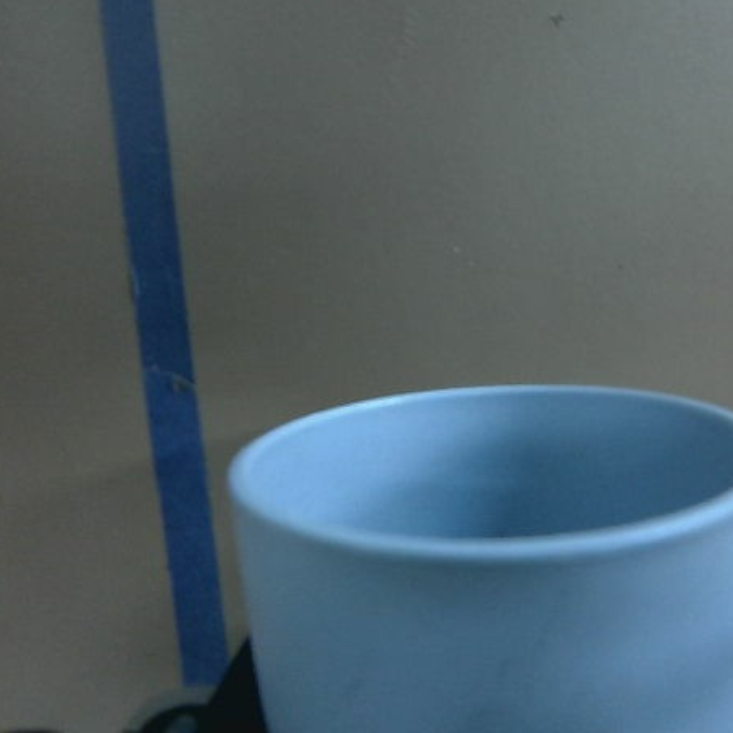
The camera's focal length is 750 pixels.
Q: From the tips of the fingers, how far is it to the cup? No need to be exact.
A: 6 centimetres
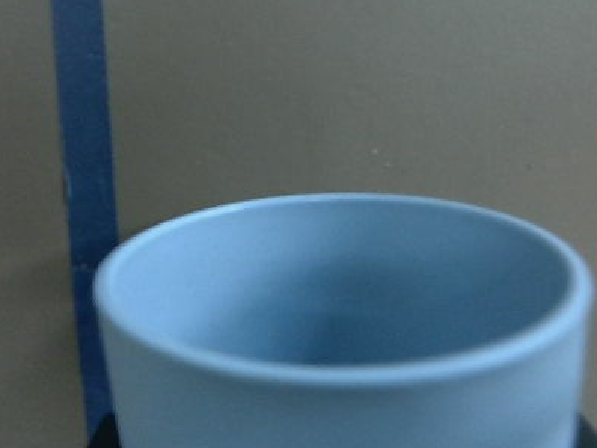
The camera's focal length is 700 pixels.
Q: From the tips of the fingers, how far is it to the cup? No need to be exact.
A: 3 centimetres
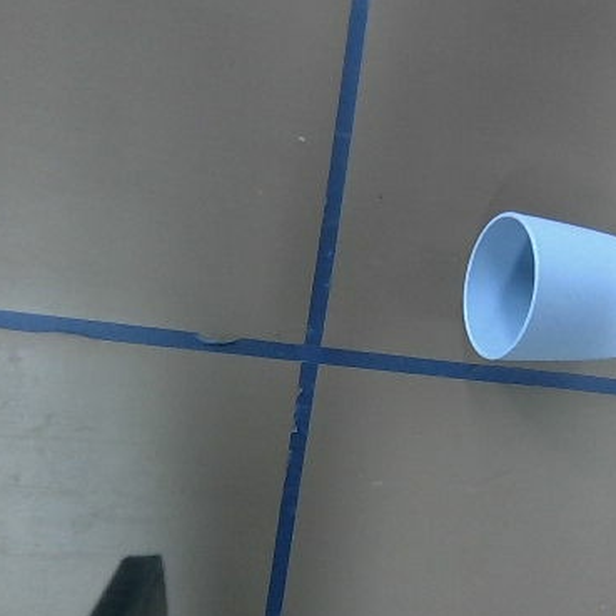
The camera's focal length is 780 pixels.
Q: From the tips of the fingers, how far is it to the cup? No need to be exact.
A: 26 centimetres
